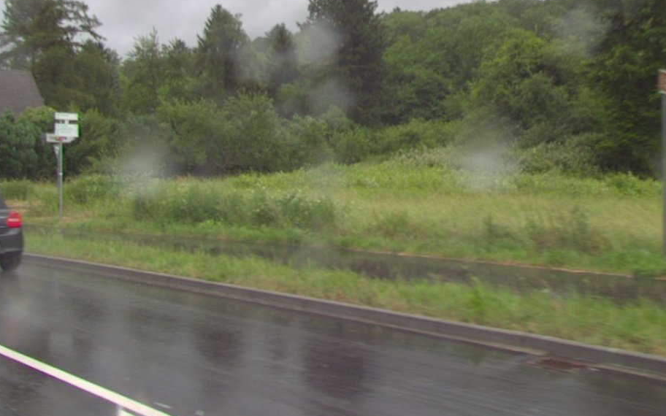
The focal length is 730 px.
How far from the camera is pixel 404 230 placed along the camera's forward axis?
1501 cm

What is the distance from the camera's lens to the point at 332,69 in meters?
74.3

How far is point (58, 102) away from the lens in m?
64.4

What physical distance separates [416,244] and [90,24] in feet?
193

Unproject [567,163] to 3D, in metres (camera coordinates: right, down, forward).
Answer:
(13.58, -2.53, 42.23)

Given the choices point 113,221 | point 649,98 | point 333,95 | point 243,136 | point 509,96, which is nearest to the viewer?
point 113,221

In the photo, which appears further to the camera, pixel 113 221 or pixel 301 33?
pixel 301 33

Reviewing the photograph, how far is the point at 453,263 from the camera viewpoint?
41.6 ft

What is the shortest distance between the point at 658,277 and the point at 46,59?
2364 inches

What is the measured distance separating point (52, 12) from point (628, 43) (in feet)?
161

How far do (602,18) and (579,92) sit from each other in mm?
10212

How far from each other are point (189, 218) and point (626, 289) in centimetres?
1098

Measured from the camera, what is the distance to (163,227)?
748 inches

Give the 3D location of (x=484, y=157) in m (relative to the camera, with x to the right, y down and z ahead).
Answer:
(9.58, -3.17, 46.20)

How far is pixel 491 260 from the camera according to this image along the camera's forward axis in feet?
39.6

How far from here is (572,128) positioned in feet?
155

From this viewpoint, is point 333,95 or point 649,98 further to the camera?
point 333,95

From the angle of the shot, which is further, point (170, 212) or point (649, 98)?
point (649, 98)

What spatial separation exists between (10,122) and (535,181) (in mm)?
29631

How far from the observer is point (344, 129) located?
67.1m

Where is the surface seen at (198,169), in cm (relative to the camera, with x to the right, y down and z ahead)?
(-991, -277, 5367)

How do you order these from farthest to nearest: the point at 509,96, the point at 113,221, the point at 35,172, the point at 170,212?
the point at 509,96
the point at 35,172
the point at 113,221
the point at 170,212

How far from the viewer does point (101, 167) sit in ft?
137
